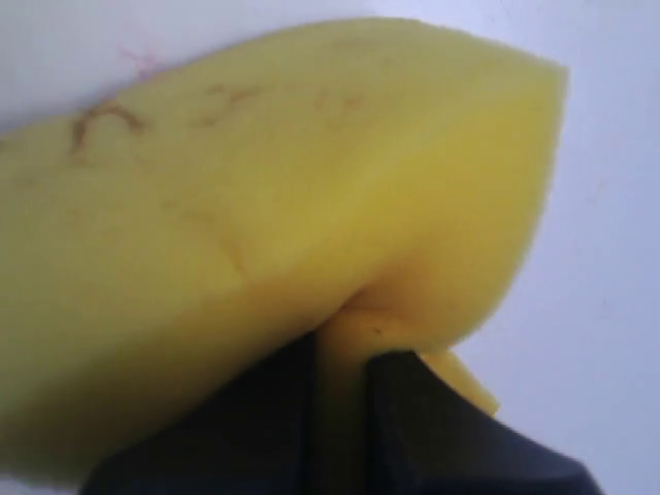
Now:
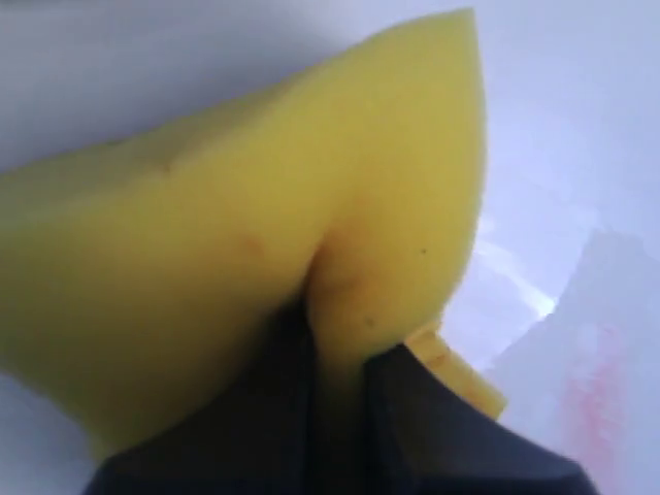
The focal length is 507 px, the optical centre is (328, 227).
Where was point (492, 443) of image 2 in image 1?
on the gripper
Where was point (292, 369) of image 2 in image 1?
on the gripper
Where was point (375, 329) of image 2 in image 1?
moved
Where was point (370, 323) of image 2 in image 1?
moved
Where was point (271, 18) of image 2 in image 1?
out of view
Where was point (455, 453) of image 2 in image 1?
on the gripper
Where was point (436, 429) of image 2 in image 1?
on the gripper
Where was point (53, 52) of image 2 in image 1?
out of view
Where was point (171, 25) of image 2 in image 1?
out of view
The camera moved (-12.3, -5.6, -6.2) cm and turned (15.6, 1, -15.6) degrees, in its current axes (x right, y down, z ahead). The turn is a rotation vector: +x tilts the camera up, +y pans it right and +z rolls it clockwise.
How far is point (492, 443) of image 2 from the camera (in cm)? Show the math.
In image 1: it moves with the camera, so can't triangulate
Estimated depth ≈ 6.3 cm
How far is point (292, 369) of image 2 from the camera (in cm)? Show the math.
In image 1: it moves with the camera, so can't triangulate
Estimated depth ≈ 8.6 cm
